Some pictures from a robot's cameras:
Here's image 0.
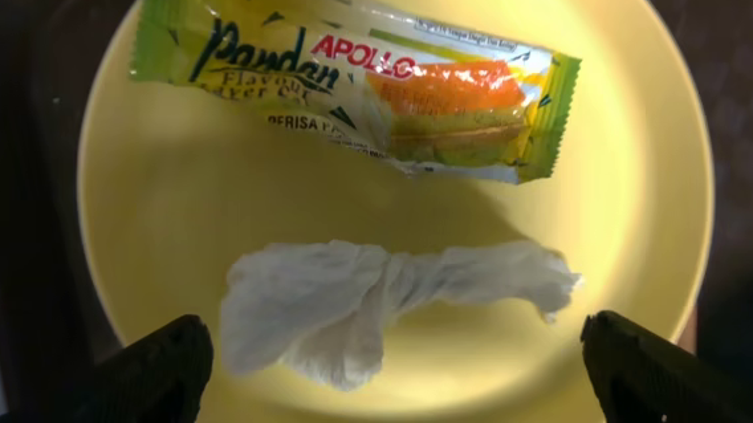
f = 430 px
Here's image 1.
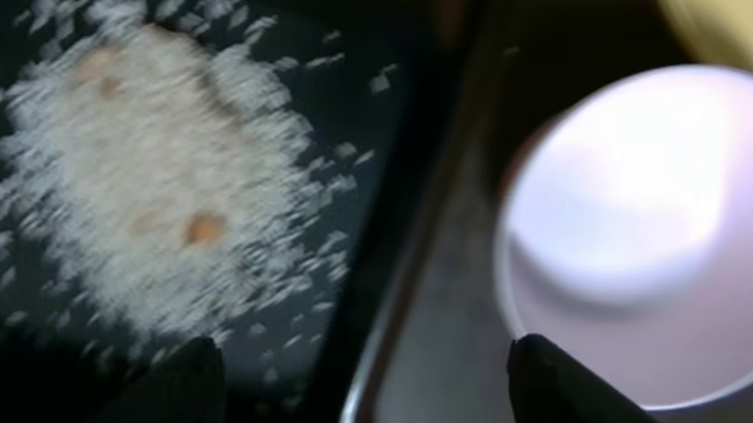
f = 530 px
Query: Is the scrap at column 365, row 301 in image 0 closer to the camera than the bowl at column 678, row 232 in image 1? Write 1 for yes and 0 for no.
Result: 1
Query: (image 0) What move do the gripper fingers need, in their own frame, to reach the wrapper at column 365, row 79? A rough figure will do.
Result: left: 1 centimeter, up: 4 centimeters, forward: 7 centimeters
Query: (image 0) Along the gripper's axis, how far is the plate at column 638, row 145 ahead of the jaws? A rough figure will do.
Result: about 7 centimeters
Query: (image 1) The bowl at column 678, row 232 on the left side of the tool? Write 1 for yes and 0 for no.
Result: 0
